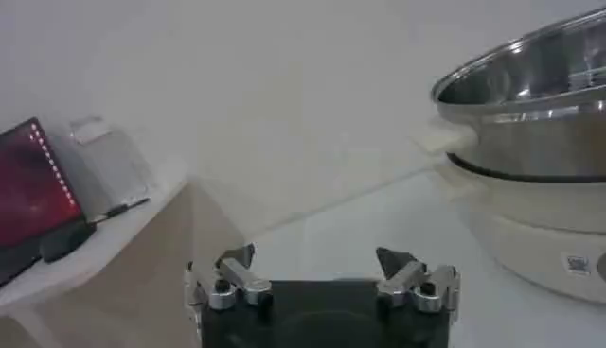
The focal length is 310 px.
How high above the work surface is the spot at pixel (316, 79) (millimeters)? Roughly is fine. 272
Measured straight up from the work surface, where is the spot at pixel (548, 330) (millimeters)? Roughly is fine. 0
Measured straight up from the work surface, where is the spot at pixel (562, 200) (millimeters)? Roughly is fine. 129
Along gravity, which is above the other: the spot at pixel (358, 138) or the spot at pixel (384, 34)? spot at pixel (384, 34)
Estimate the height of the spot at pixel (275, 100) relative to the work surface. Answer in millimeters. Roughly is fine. 269
